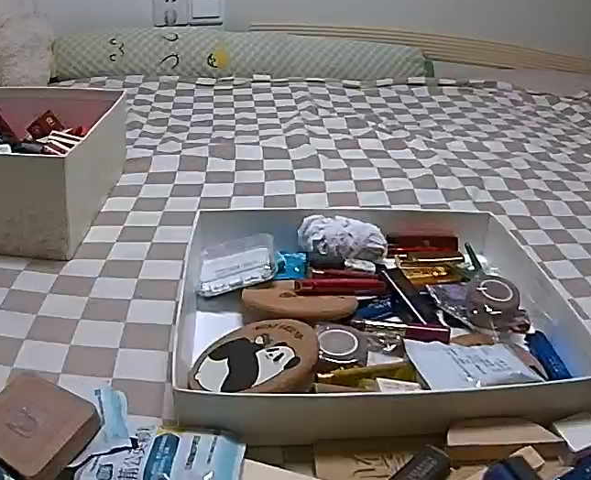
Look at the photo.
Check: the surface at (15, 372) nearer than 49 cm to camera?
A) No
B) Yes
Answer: B)
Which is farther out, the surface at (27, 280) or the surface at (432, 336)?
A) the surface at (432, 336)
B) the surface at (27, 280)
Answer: B)
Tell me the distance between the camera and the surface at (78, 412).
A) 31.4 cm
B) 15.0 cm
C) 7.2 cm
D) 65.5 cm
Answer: A)
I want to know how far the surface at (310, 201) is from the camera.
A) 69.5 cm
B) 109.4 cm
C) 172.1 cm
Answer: A)
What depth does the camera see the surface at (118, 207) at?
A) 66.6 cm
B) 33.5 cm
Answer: A)
